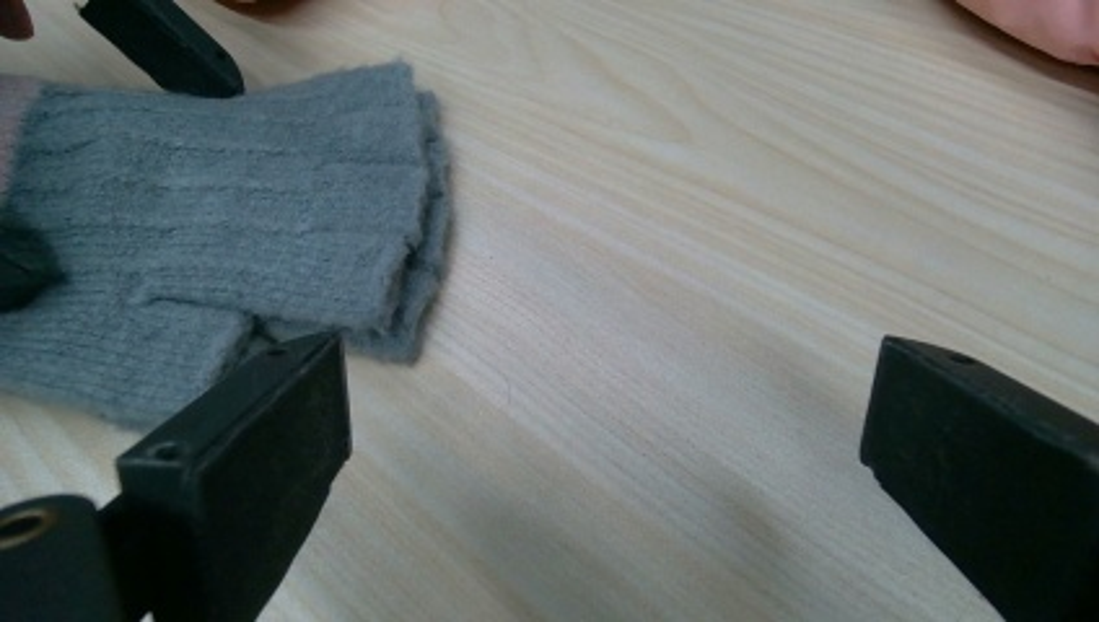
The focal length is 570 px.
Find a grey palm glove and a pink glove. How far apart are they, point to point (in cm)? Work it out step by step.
Grey palm glove: at (242, 216), depth ≈ 14.5 cm
Pink glove: at (1066, 27), depth ≈ 17.3 cm
Offset in the image plane ≈ 24.7 cm
Depth offset = 17.3 - 14.5 = 2.8 cm
Straight-line distance = √(offset in the image plane² + depth offset²) = √(24.7² + 2.8²) = 24.9 cm
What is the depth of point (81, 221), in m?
0.144
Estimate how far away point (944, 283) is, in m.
0.148
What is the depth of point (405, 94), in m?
0.168
